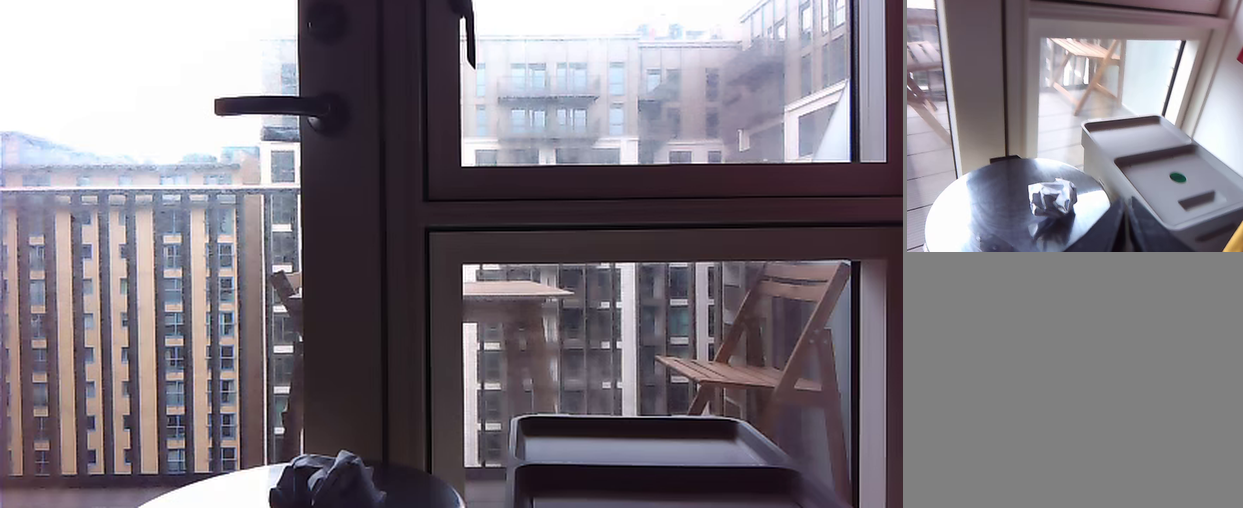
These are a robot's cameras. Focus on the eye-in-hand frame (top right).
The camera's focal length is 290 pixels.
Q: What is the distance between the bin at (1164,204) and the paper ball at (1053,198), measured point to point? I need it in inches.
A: 7.7 inches
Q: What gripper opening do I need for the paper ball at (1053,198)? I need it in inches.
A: 2.8 inches
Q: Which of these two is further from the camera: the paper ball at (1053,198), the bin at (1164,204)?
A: the bin
